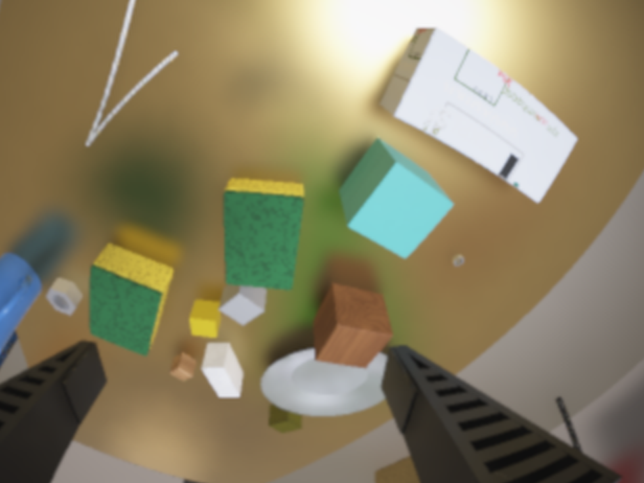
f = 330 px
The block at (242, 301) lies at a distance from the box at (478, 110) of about 242 mm.
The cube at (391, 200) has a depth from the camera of 208 mm.
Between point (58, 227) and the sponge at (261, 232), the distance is 218 mm.
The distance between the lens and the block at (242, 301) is 283 mm.
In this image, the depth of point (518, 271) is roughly 325 mm.
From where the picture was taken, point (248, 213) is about 236 mm away.
